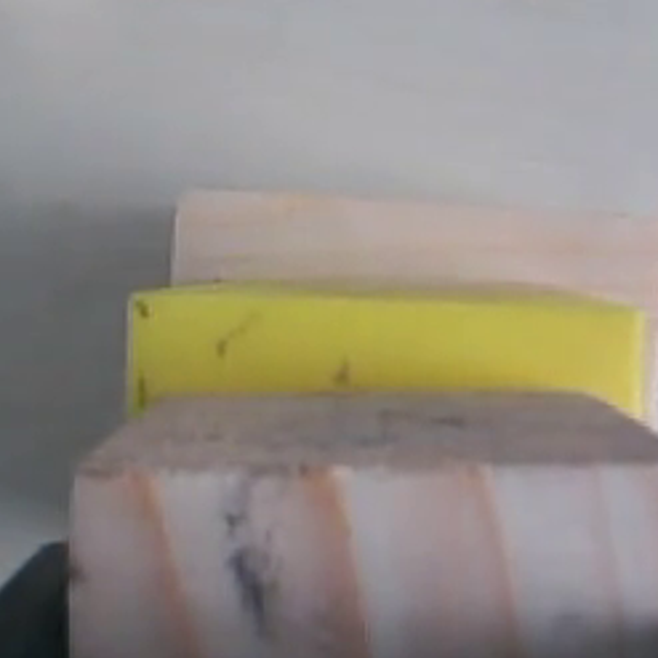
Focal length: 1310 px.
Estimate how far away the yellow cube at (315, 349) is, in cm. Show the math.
Physical size: about 5.9 cm
Endpoints: (129, 348), (643, 353)
Apparent size = sqrt((643 - 129)^2 + (353 - 348)^2) = 514 px
Depth = focal length * physical size / apparent size = 1310 * 5.9 / 514 = 15.0 cm
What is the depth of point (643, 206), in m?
0.286
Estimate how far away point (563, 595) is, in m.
0.102
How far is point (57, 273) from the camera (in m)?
0.294
